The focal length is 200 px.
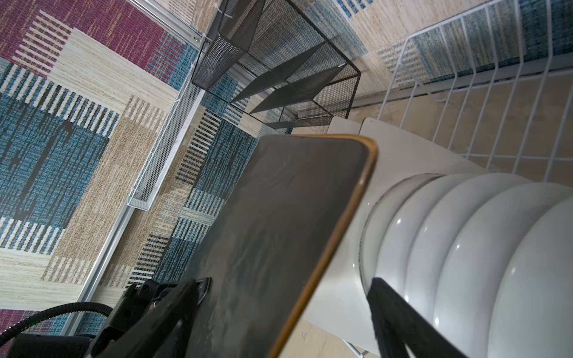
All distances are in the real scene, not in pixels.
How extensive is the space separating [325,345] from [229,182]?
1.810 feet

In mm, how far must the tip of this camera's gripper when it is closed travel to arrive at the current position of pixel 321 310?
138

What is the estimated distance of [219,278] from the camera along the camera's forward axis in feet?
0.58

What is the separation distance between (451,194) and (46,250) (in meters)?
0.87

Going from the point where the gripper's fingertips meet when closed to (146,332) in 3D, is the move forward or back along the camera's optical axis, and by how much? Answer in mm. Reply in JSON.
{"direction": "back", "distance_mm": 30}

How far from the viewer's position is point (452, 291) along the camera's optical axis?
143 mm

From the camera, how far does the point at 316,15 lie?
410 mm

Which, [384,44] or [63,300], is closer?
[384,44]

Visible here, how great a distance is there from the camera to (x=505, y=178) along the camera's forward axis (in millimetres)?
178

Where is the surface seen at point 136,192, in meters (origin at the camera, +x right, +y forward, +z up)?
(-0.400, 0.548, -0.041)

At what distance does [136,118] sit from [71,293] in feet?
1.64

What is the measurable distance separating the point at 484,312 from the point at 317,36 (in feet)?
1.64

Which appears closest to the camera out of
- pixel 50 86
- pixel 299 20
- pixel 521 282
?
pixel 521 282

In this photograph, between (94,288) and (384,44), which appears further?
(94,288)

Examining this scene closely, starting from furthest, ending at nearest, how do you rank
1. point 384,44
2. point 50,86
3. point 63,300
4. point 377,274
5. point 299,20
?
point 63,300 → point 50,86 → point 299,20 → point 384,44 → point 377,274

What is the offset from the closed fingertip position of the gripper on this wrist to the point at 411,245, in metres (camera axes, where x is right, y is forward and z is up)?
(0.113, 0.082, -0.005)

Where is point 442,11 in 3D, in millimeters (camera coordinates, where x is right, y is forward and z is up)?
(246, 312, 240)

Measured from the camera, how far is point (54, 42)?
0.49 metres

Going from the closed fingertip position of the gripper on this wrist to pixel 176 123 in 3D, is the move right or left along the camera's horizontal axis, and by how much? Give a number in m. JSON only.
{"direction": "left", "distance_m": 0.326}

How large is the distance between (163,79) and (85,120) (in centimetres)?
22.8

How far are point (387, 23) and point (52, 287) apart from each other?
99.6 centimetres

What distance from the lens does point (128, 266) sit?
633 mm

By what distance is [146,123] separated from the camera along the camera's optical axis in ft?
2.01

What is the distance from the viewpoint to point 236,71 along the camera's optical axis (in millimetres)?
685

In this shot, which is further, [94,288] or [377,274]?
[94,288]

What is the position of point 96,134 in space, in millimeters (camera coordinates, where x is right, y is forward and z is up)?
(-516, 556, 110)

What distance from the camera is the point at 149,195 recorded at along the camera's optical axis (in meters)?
0.56
